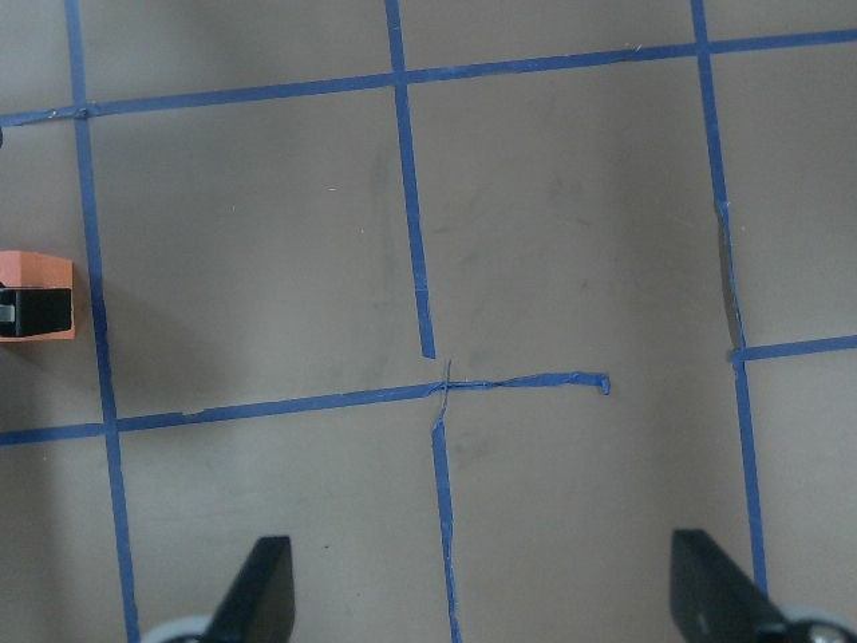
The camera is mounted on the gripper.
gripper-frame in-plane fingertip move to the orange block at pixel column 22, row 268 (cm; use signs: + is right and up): [-28.1, 6.8]
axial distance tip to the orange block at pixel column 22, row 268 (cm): 24.9
